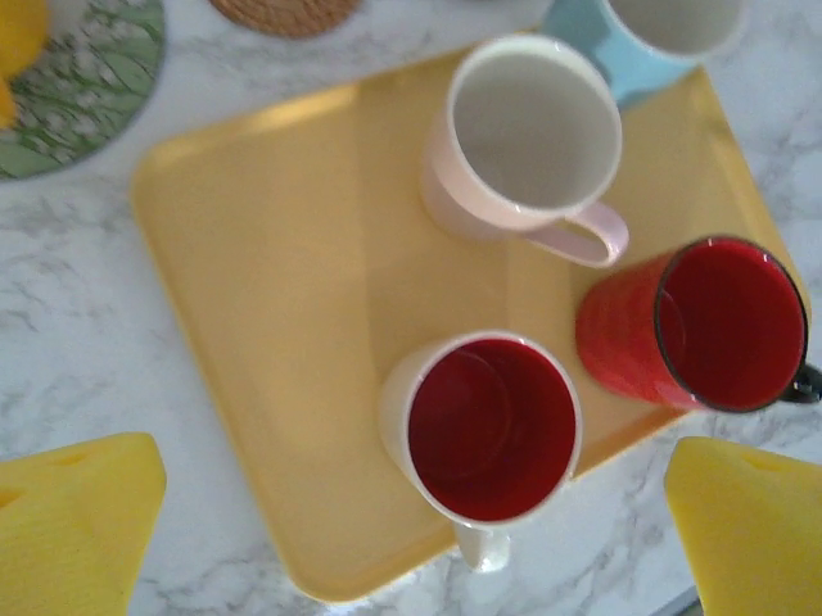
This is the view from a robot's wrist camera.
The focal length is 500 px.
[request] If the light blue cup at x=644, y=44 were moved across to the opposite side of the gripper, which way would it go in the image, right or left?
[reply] left
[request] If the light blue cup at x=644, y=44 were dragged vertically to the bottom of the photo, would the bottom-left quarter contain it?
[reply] no
